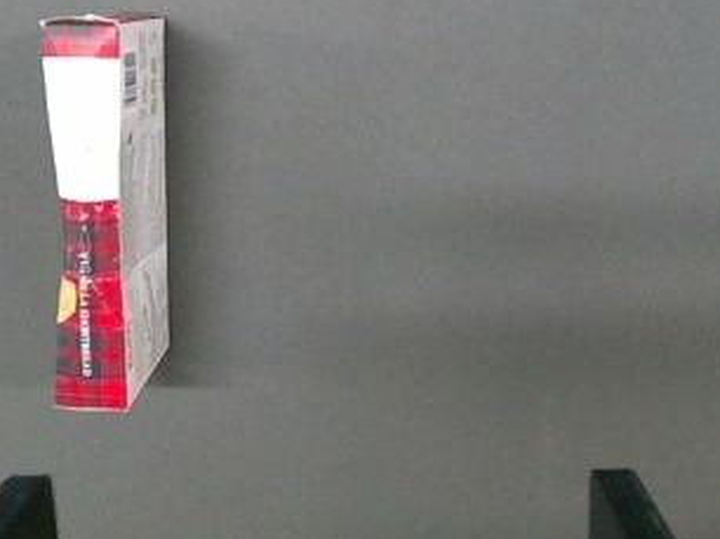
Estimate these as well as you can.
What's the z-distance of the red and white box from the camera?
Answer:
42.6 centimeters.
